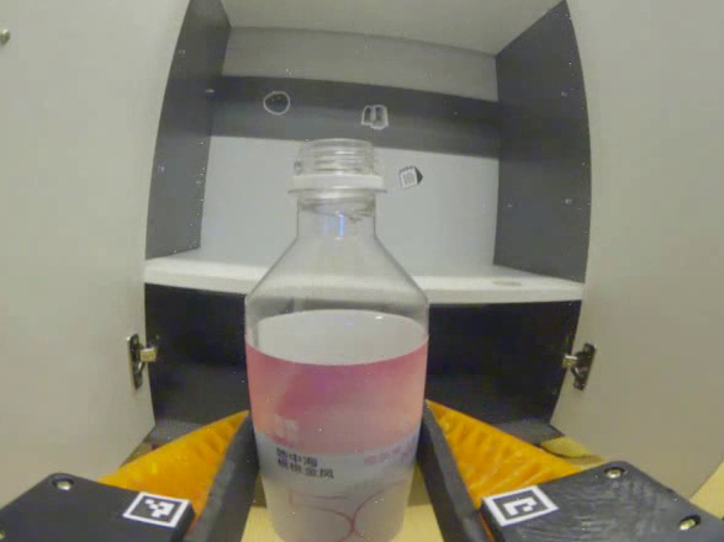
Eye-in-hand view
<question>Tell me if the spot at (601, 404) is beyond 200 millimetres from the camera. Answer yes or no.</question>
<answer>Yes</answer>
<question>Which has the larger depth value, the spot at (497, 292) or the spot at (543, 469)?</question>
<answer>The spot at (497, 292)</answer>
<question>As seen in the photo, which lies farther from the camera: the spot at (230, 8) or the spot at (77, 320)?</question>
<answer>The spot at (230, 8)</answer>
<question>Camera distance of the spot at (658, 202) (millimeters)?</question>
<answer>Approx. 289 millimetres</answer>
<question>What depth would a depth sensor at the camera report for the spot at (537, 479) (millimeters)?</question>
<answer>Approx. 92 millimetres</answer>
